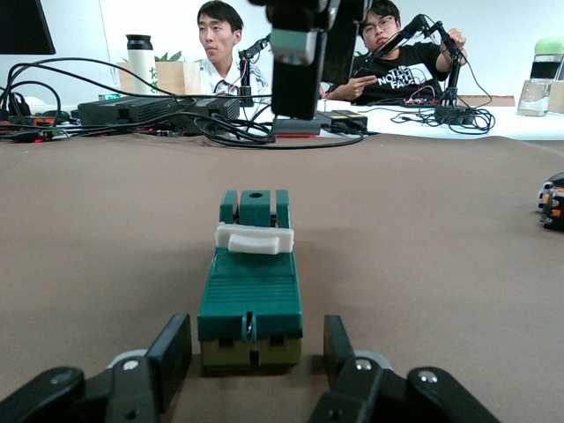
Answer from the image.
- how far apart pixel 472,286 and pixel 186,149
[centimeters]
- 47.0 centimeters
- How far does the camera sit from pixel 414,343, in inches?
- 6.5 inches
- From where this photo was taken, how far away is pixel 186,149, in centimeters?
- 55.7 centimeters
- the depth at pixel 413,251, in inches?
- 9.8 inches
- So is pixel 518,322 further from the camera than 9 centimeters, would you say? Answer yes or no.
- yes
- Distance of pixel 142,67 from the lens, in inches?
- 38.7 inches
